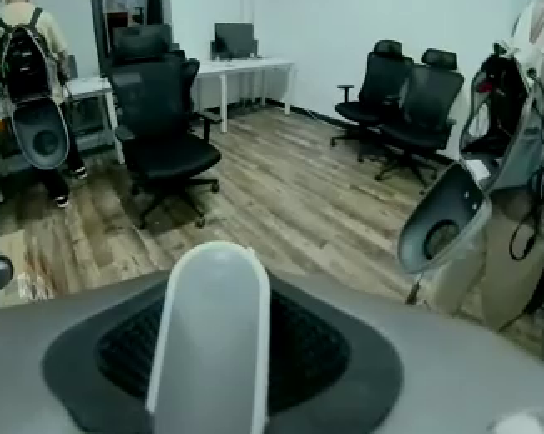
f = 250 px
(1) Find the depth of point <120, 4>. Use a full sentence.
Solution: Point <120, 4> lies at roughly 1.85 m from the camera.
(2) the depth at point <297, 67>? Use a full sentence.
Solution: Measured from the camera, point <297, 67> is 3.16 m away.
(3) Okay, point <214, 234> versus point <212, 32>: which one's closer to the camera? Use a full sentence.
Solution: For point <214, 234> versus point <212, 32>, closer to the camera is point <214, 234>.
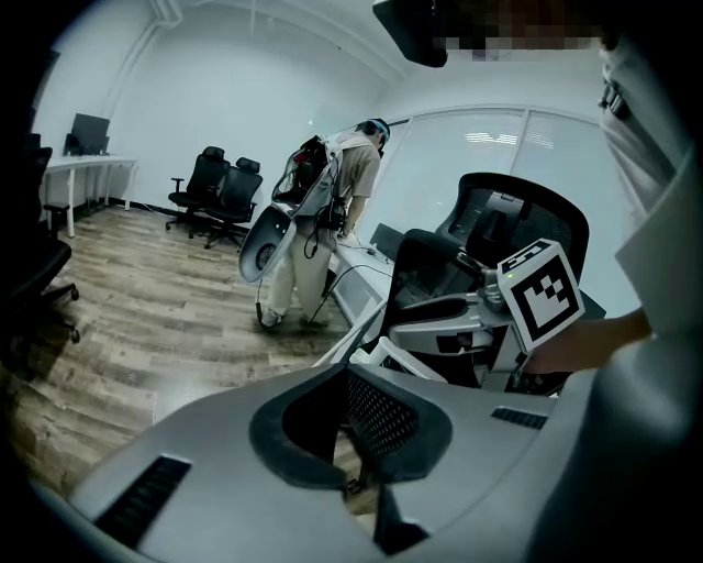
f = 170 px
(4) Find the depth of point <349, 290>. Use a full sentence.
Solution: Point <349, 290> lies at roughly 1.93 m from the camera.
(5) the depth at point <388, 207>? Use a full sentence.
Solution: Measured from the camera, point <388, 207> is 1.62 m away.
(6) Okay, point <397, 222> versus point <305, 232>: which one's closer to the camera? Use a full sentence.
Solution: For point <397, 222> versus point <305, 232>, closer to the camera is point <305, 232>.
